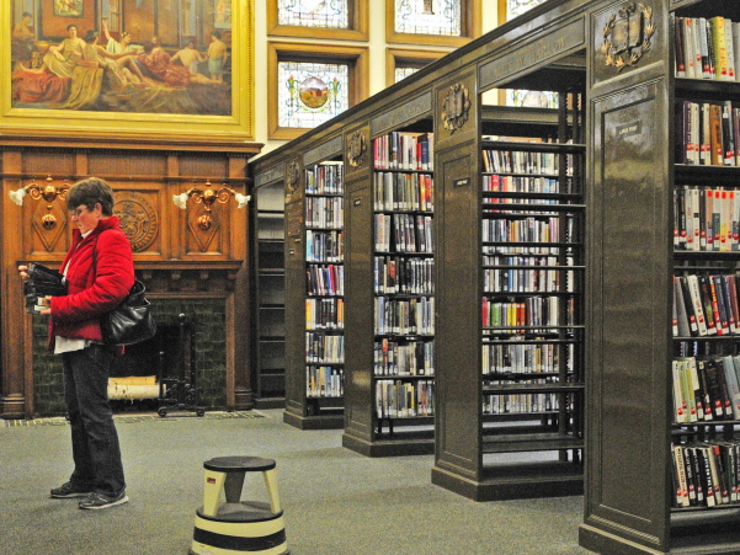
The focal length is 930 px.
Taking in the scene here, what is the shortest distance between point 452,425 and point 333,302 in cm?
355

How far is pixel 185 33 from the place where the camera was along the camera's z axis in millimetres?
10117

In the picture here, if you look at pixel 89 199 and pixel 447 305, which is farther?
pixel 447 305

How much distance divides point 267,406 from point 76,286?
5.53m

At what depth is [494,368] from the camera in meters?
6.65

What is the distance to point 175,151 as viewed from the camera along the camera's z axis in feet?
32.4

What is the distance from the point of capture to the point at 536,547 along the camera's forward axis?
439cm

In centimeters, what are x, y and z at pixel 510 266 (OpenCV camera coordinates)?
(90, -7, 613)

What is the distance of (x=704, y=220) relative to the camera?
4132mm

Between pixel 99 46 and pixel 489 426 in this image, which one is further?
pixel 99 46

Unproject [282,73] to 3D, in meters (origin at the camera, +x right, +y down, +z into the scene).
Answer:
(-1.03, -2.39, 10.86)

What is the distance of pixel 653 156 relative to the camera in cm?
401

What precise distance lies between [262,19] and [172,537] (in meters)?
7.46

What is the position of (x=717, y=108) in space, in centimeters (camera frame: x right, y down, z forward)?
(148, -72, 413)

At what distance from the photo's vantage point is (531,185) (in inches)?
299

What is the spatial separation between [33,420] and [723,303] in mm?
7057

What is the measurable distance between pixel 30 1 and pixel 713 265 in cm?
751

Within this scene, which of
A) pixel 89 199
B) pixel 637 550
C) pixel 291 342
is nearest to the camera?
pixel 637 550

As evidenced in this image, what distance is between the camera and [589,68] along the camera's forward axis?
176 inches

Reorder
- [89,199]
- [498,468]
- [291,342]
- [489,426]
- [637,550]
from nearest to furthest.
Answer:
[637,550]
[89,199]
[498,468]
[489,426]
[291,342]

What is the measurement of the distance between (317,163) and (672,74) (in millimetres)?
4575

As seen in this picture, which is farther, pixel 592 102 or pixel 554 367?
pixel 554 367

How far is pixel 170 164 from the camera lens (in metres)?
9.87
